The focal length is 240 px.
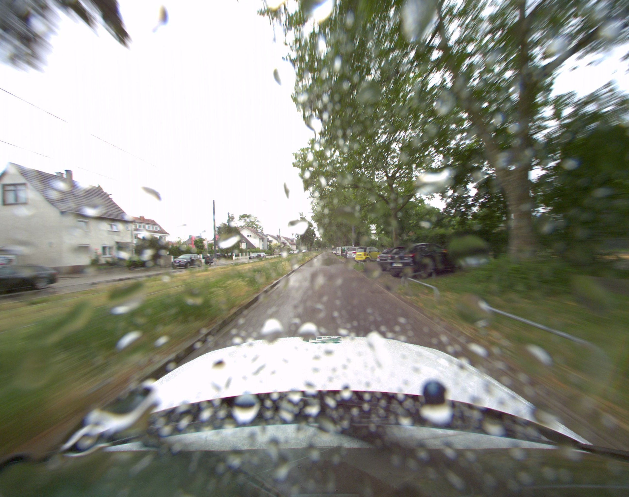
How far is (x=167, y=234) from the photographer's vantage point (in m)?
67.6

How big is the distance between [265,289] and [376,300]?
152 inches

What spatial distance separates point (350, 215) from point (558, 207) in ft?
55.0

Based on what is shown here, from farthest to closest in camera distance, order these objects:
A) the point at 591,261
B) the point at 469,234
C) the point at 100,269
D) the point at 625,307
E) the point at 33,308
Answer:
1. the point at 100,269
2. the point at 469,234
3. the point at 591,261
4. the point at 33,308
5. the point at 625,307

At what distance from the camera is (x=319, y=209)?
44.8m

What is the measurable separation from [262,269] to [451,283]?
883 centimetres

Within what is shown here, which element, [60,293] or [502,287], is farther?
[60,293]

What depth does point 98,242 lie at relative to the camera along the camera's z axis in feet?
86.1

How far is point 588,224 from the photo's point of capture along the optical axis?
8089mm

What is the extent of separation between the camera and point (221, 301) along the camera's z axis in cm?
565

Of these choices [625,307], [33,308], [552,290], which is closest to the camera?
[625,307]

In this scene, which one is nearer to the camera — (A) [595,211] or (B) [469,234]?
(A) [595,211]

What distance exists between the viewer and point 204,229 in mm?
41213

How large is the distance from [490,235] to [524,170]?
8585mm

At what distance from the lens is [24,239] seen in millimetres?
22740

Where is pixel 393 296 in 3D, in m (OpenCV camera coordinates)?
(2.29, 1.49, 7.25)

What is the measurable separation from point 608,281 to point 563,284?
7.60ft

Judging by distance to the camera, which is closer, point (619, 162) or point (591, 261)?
point (591, 261)

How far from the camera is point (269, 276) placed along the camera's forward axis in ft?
37.3

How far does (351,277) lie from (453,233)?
9.34 m

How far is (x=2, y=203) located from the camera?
2281 cm

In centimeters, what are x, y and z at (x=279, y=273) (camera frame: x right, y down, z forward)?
(-218, 146, 1304)

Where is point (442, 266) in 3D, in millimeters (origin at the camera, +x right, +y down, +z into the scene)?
(5735, 875, 10931)
